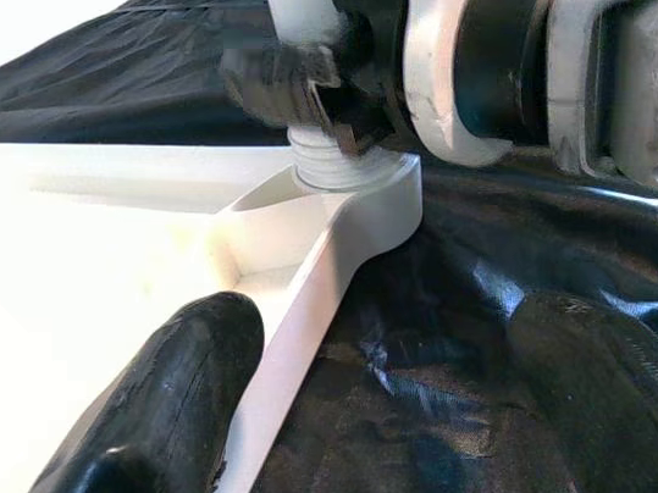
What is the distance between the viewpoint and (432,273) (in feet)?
0.651

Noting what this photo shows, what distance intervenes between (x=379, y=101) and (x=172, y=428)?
0.320ft

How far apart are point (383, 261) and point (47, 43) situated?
2.266 feet

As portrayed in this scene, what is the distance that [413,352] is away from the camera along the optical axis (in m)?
0.172

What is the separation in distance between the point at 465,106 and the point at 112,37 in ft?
2.154

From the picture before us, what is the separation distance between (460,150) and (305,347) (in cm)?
8.5

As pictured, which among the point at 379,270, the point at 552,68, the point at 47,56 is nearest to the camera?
the point at 552,68

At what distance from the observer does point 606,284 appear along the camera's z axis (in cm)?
17.6

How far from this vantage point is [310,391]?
6.67 inches

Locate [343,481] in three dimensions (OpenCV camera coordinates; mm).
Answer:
(4, 69, 141)

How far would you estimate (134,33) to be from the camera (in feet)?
2.061

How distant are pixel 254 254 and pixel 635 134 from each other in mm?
150

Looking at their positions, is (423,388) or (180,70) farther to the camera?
(180,70)

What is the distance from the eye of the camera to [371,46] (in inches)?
4.89

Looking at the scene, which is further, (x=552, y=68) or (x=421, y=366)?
(x=421, y=366)

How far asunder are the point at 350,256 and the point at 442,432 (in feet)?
0.255

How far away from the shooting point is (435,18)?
0.102 metres

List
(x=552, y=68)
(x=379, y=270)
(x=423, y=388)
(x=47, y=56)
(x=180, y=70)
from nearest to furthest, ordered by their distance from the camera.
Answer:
(x=552, y=68) → (x=423, y=388) → (x=379, y=270) → (x=180, y=70) → (x=47, y=56)

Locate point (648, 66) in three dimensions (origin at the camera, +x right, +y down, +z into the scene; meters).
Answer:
(0.052, -0.029, 0.078)

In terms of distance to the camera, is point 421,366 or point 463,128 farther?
point 421,366

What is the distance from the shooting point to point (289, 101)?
13.7 centimetres

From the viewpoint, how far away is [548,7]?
9.1 centimetres

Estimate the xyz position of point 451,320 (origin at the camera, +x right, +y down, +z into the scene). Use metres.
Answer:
(0.045, 0.027, 0.178)
